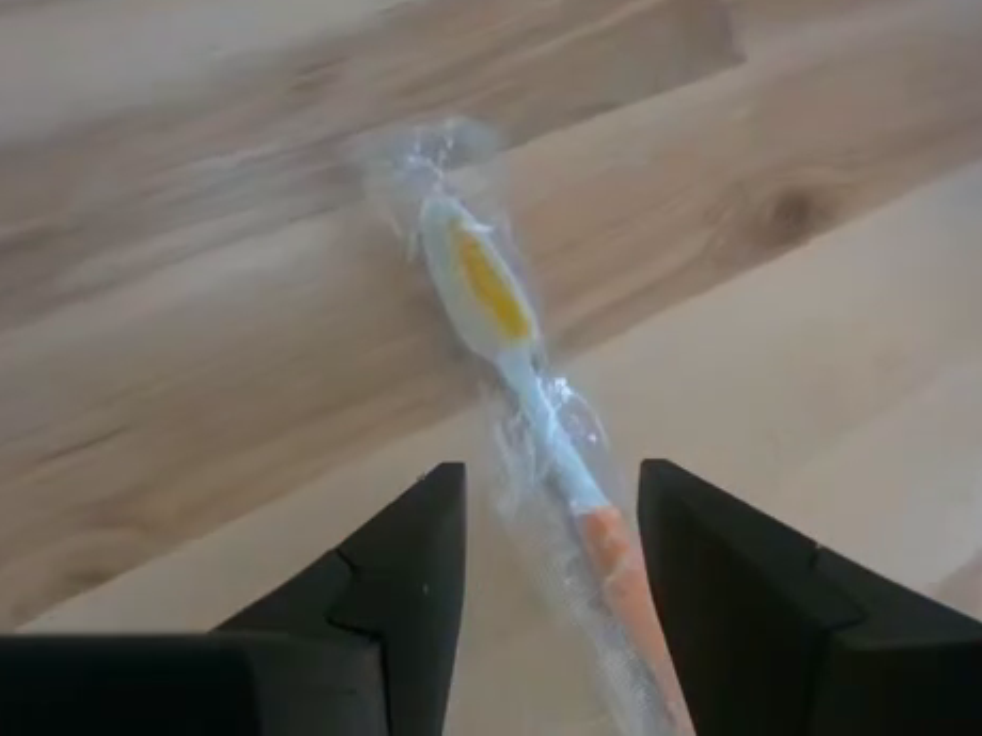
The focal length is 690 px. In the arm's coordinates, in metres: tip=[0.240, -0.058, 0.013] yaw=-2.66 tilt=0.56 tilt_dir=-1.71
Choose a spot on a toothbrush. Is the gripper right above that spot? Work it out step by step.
Toothbrush: pixel (481, 291)
Where the gripper would land: (506, 470)
Offset right in the picture ≈ -0.006 m
Offset up in the picture ≈ 0.035 m
Picture right, in the arm's axes = (cos(yaw), sin(yaw)) = (cos(-2.66), sin(-2.66)) = (-0.886, -0.463)
Picture up, in the arm's axes = (-sin(yaw), cos(yaw)) = (0.463, -0.886)
Move = offset right · picture right + offset up · picture up = -0.006 · (-0.886, -0.463) + 0.035 · (0.463, -0.886) = (0.022, -0.028) m
Goal = tip + move = (0.240, -0.058) + (0.022, -0.028) = (0.262, -0.086) m
Distance to move = √(0.022² + (-0.028)²) = 0.036 m
Lined up (within 0.02 m)? 0.036 ≥ 0.02, so no
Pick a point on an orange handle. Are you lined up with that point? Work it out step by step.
Orange handle: pixel (605, 530)
Where the gripper would land: (506, 470)
Offset right in the picture ≈ 0.020 m
Offset up in the picture ≈ -0.013 m
Picture right, in the arm's axes = (cos(yaw), sin(yaw)) = (cos(-2.66), sin(-2.66)) = (-0.886, -0.463)
Picture up, in the arm's axes = (-sin(yaw), cos(yaw)) = (0.463, -0.886)
Move = offset right · picture right + offset up · picture up = 0.020 · (-0.886, -0.463) + (-0.013) · (0.463, -0.886) = (-0.024, 0.002) m
Goal = tip + move = (0.240, -0.058) + (-0.024, 0.002) = (0.216, -0.056) m
Distance to move = √((-0.024)² + 0.002²) = 0.024 m
Lined up (within 0.02 m)? 0.024 ≥ 0.02, so no
